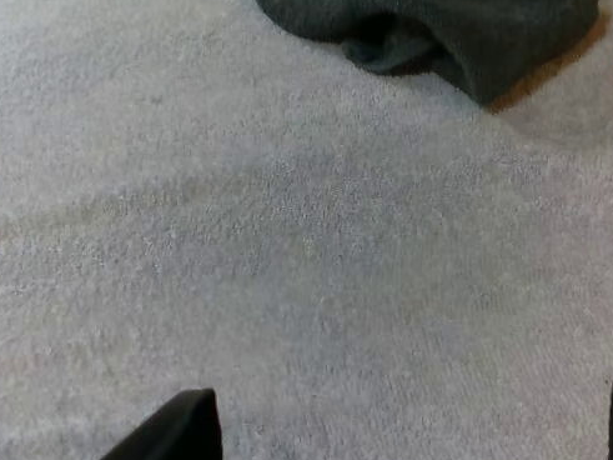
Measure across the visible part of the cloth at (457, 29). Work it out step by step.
True span ≈ 18.0 cm
Endpoints: (286, 29), (588, 29)
Span in pixels = 588 - 286 = 302 px
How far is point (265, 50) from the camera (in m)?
0.465
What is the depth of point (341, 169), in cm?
39.0
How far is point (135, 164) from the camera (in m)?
0.421
